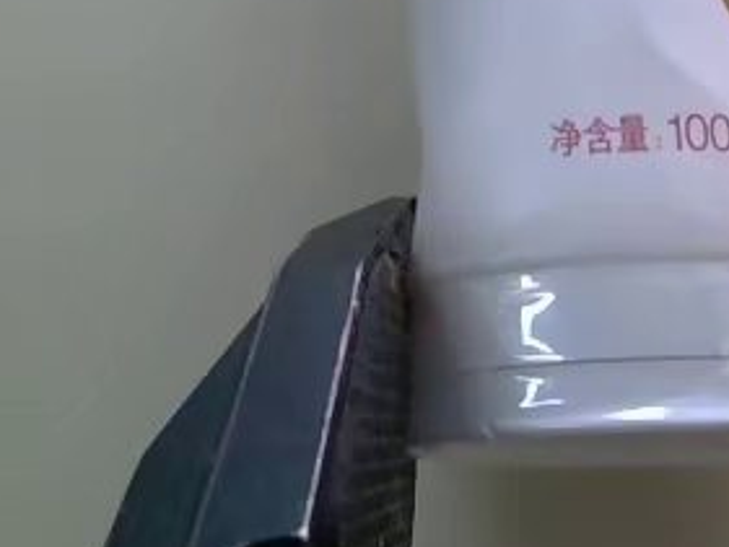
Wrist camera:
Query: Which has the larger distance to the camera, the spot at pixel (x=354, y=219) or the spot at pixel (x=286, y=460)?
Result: It's the spot at pixel (x=354, y=219).
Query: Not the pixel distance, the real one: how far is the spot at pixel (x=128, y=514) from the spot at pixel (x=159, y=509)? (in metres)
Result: 0.002 m
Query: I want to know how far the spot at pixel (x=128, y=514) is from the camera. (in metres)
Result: The depth is 0.067 m.
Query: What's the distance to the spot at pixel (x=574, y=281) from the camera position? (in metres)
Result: I'd estimate 0.077 m.
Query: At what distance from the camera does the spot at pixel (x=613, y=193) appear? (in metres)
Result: Approximately 0.078 m.
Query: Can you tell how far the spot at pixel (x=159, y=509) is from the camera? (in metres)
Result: It's 0.066 m away.
